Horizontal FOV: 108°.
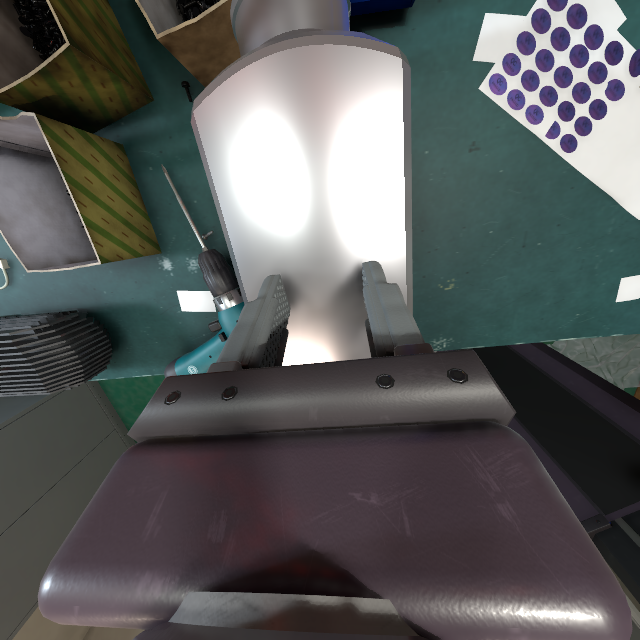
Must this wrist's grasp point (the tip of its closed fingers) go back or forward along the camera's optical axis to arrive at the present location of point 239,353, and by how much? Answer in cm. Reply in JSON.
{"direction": "back", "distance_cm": 6.0}

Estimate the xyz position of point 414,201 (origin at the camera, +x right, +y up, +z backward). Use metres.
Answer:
(0.107, 0.135, -0.264)

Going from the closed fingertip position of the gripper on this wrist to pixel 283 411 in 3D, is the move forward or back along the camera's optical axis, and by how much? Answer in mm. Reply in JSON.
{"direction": "back", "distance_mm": 93}

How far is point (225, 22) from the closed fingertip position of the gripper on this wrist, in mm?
212

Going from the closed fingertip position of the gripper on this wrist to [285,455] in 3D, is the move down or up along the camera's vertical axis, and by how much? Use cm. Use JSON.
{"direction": "down", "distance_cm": 5.0}

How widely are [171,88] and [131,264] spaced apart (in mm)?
209

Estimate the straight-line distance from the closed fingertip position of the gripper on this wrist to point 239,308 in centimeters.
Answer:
16.9

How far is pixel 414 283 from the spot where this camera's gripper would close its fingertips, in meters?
0.19

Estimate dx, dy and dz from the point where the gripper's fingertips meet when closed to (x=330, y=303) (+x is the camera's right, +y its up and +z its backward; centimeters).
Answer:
(0.5, -1.0, -0.6)

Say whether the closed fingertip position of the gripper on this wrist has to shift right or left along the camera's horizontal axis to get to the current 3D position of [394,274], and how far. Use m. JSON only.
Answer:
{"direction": "right", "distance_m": 0.046}

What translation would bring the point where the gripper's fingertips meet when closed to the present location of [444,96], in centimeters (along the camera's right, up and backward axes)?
(11.9, 19.7, -7.5)

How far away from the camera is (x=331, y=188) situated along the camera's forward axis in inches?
5.18

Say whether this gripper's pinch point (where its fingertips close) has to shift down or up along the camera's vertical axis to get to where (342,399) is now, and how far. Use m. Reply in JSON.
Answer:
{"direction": "down", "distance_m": 0.041}

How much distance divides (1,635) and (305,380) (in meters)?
2.22

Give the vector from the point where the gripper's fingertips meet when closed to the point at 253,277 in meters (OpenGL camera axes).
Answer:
(-0.048, 0.008, -0.006)

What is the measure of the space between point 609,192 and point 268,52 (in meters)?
0.36

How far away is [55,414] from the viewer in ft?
4.29

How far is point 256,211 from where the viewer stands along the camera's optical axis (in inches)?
5.53

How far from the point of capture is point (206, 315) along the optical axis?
34.0 centimetres

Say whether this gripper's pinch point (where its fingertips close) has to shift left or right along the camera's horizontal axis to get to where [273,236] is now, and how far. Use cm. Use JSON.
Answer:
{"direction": "left", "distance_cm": 3.1}
